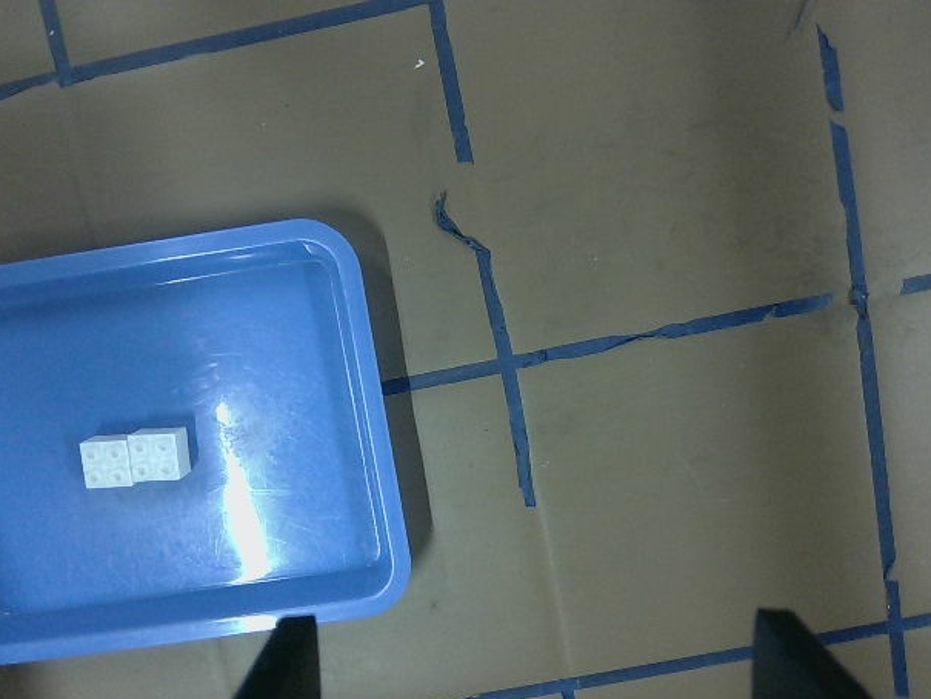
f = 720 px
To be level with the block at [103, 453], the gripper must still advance 12.3in.
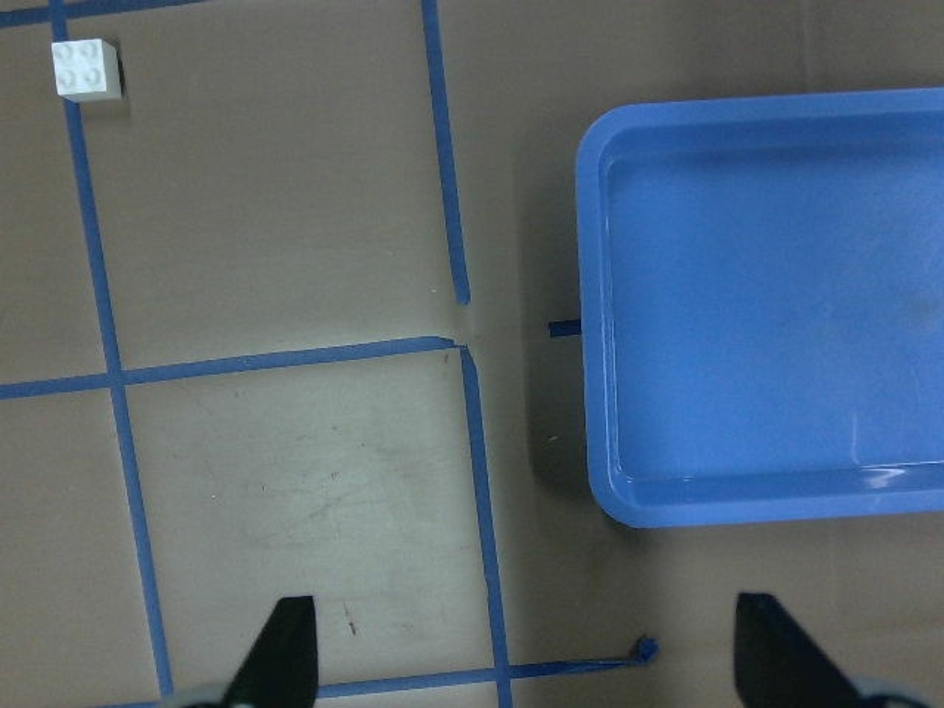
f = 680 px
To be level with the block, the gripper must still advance 11.4in.
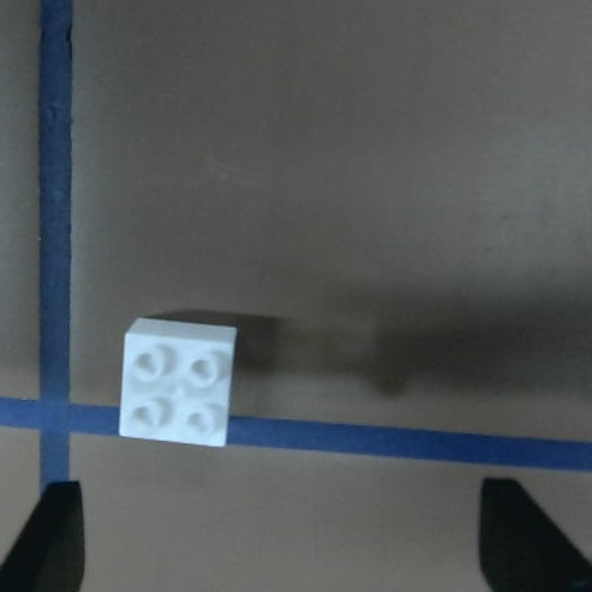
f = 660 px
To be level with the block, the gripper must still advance 1.2in.
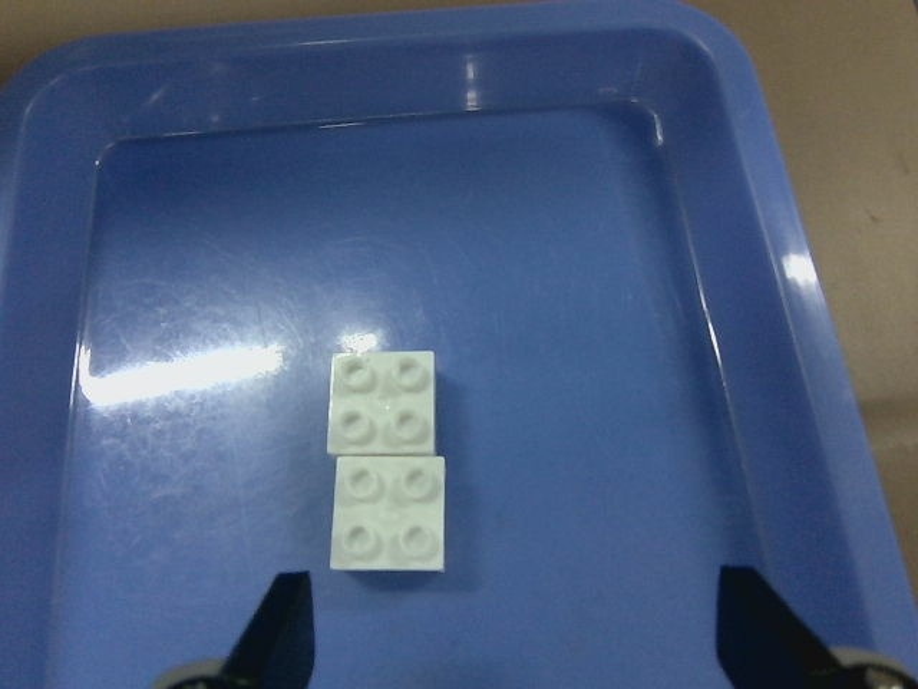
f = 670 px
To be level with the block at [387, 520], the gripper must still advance 1.2in.
